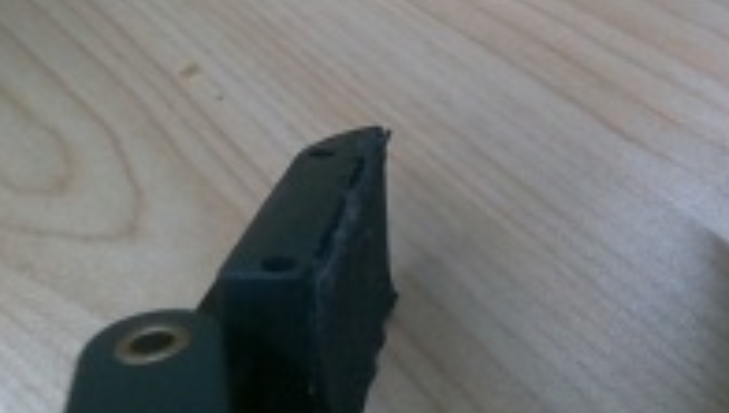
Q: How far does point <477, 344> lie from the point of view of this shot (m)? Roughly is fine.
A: 0.11 m
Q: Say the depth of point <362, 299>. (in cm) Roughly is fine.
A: 8 cm
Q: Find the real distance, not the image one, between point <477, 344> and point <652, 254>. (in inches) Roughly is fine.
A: 1 in
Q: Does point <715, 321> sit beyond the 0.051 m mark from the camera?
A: Yes
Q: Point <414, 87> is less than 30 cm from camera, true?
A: Yes
